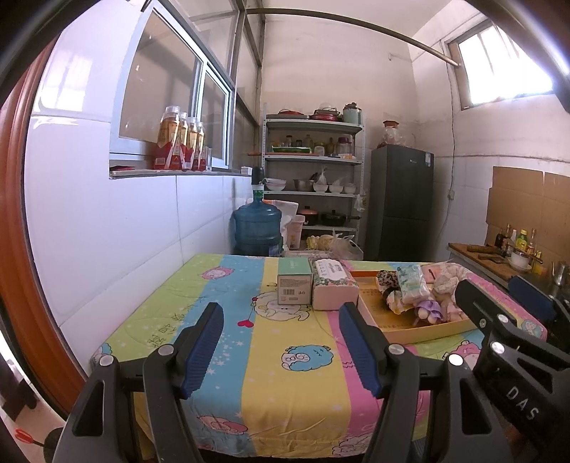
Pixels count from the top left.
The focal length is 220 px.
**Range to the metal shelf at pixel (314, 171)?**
Around 225.6 centimeters

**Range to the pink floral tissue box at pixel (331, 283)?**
Around 38.0 centimeters

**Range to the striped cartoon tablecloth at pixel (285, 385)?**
Around 23.4 centimeters

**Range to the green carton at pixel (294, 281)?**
Around 40.0 centimeters

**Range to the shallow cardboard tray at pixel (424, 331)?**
Around 27.7 centimeters

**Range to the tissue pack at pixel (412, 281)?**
Around 34.6 centimeters

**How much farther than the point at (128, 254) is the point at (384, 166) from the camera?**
Around 145.6 centimeters

